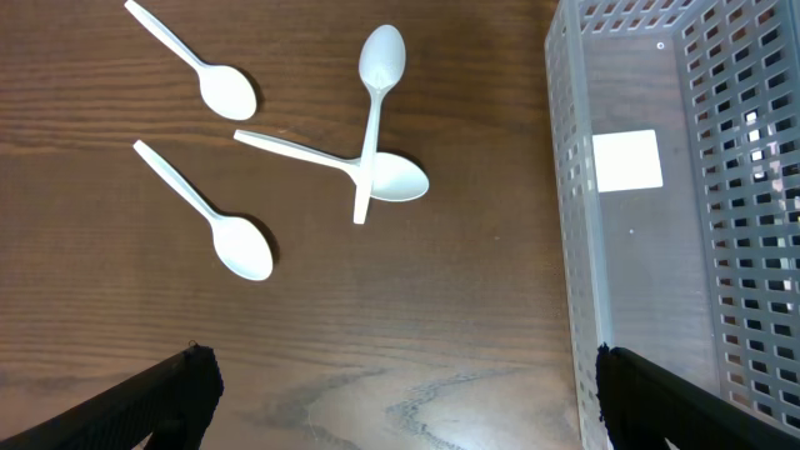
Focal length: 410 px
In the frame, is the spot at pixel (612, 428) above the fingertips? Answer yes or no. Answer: no
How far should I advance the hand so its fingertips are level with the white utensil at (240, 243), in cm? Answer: 21.0 centimetres
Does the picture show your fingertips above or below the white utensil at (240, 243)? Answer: below
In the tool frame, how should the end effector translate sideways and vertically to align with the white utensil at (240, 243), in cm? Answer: left: 12.8 centimetres, down: 8.1 centimetres
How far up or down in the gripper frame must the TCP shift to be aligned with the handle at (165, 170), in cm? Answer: down: 3.5 centimetres
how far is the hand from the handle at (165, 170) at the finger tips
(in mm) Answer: 322 millimetres
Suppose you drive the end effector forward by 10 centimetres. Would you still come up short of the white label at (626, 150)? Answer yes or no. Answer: yes
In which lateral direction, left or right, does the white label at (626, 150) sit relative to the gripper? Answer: right
